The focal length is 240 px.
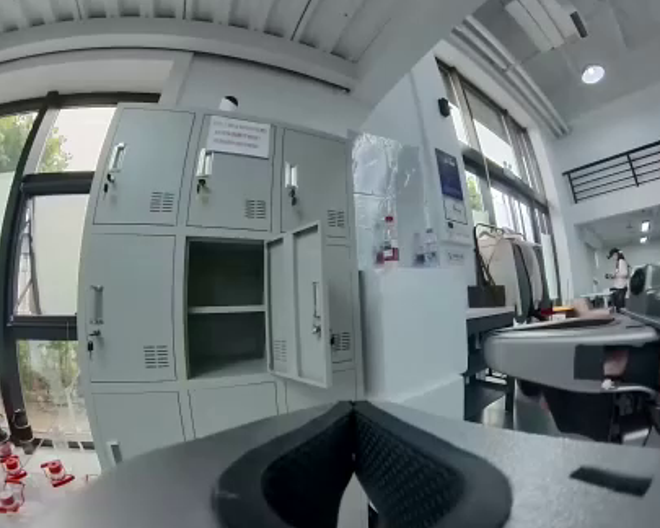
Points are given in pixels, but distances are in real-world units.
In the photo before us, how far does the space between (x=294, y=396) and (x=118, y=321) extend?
57.5 cm

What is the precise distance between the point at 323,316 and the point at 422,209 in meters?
0.851

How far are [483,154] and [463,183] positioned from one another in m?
1.498

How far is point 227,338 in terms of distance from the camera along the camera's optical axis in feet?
3.426

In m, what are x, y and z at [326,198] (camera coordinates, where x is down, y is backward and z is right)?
(-0.249, -0.916, -0.013)

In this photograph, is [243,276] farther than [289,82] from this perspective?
No

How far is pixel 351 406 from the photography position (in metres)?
0.096

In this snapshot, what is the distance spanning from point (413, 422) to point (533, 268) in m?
2.732

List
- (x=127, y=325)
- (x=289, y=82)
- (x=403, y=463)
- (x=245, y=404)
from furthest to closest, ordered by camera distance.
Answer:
1. (x=289, y=82)
2. (x=245, y=404)
3. (x=127, y=325)
4. (x=403, y=463)

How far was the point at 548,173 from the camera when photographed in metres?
4.235

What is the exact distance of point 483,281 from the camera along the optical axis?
79.21 inches

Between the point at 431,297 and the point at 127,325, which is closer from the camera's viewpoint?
the point at 127,325

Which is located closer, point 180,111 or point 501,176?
point 180,111

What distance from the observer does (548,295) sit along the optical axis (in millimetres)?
1988

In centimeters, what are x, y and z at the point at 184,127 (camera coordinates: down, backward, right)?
(-46.7, -73.0, -49.3)

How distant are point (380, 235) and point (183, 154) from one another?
2.587 feet

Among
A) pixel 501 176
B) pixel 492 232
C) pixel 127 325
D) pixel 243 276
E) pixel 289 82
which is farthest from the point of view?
pixel 501 176

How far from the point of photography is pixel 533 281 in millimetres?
1922

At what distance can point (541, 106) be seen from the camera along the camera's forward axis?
4.016 metres

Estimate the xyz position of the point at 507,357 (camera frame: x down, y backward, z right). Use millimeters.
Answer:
(55, -121, 107)

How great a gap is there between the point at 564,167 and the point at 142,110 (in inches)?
310.42

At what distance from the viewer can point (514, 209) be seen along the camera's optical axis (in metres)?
3.306

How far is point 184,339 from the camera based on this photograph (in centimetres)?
63.6
